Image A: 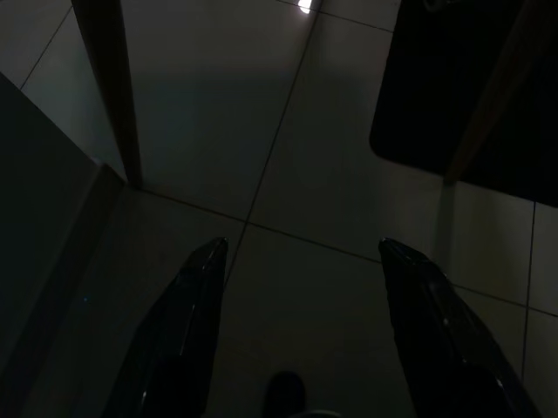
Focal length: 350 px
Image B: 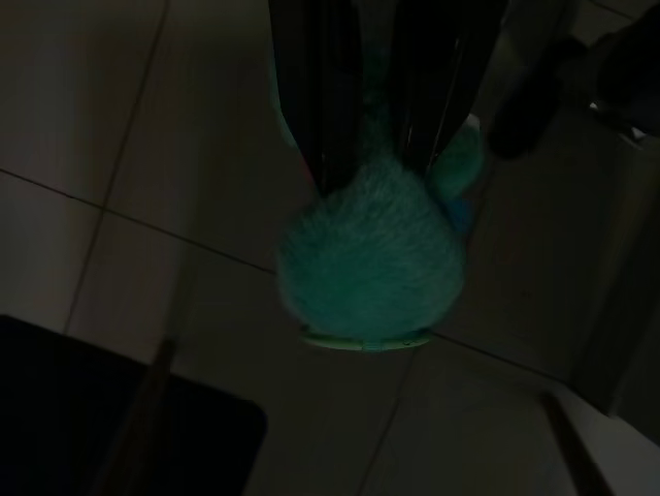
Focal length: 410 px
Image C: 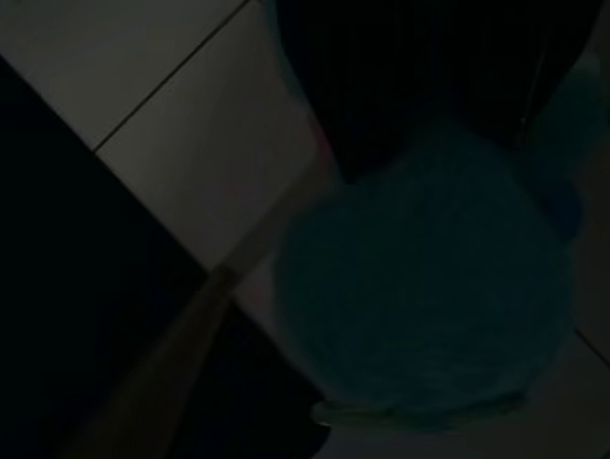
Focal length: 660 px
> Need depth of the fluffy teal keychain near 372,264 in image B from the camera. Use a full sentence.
The camera sees the fluffy teal keychain near 372,264 in image B at a depth of 0.092 m.
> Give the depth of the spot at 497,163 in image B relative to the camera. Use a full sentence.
In camera coordinates, the spot at 497,163 in image B has a depth of 0.699 m.
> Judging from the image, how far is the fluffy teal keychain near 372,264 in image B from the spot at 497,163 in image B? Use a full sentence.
Going straight from the fluffy teal keychain near 372,264 in image B to the spot at 497,163 in image B covers 0.686 m.
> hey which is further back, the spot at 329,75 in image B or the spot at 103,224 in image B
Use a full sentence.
Of the spot at 329,75 in image B and the spot at 103,224 in image B, the one sitting further away is the spot at 103,224 in image B.
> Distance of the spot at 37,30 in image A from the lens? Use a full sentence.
The depth at the spot at 37,30 in image A is 0.898 m.
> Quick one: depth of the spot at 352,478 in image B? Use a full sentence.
Looking through the camera, the spot at 352,478 in image B is about 0.831 m away.
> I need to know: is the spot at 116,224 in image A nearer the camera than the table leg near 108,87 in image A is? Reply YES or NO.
NO
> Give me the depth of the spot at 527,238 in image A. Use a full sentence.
The spot at 527,238 in image A appears at a camera distance of 0.772 m.
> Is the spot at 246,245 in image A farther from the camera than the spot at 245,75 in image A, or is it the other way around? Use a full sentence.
Out of the spot at 246,245 in image A and the spot at 245,75 in image A, the one further from the camera is the spot at 245,75 in image A.
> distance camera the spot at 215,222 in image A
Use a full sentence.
The distance between the camera and the spot at 215,222 in image A comes out to 0.763 m.
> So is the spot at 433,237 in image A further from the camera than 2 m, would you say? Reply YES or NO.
NO
